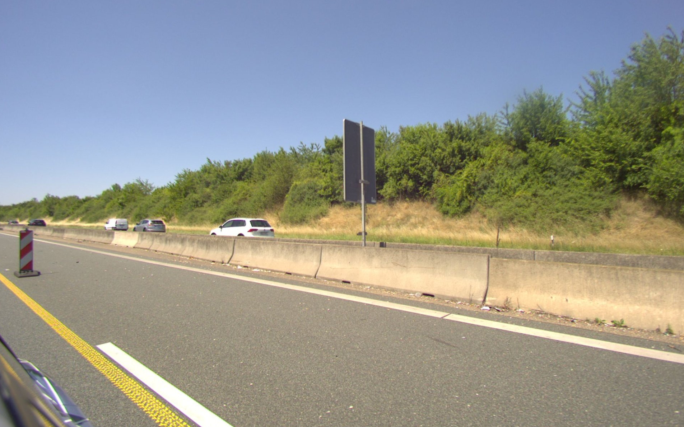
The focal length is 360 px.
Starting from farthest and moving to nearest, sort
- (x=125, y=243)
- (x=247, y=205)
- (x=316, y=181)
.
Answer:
(x=247, y=205)
(x=316, y=181)
(x=125, y=243)

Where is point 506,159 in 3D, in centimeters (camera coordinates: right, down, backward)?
(1453, -460, -3184)

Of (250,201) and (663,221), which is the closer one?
(663,221)

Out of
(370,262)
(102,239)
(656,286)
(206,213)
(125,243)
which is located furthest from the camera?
(206,213)

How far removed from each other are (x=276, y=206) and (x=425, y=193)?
74.0 feet

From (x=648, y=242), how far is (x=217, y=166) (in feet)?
240

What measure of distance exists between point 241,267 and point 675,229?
2588cm

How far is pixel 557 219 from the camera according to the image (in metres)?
25.7

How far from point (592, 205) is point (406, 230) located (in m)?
13.2

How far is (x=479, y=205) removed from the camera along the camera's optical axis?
31.3 m

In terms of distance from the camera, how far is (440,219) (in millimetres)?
32420

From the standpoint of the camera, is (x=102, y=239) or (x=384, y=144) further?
(x=384, y=144)

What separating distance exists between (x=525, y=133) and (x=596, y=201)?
8.46 m

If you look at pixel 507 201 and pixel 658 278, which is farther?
pixel 507 201

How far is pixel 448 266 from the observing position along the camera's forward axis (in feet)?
21.1

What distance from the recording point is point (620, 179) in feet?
88.3

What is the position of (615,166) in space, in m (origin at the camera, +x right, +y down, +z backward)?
(19.50, -3.25, -25.86)

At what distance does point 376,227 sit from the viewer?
115 feet

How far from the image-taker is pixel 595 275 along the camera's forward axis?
502 centimetres

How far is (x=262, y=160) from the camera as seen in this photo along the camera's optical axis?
58.9 meters

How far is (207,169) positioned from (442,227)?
4888 cm

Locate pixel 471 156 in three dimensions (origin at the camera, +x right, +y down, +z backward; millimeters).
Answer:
(13074, -5610, -36244)

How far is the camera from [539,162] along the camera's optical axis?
2963 centimetres
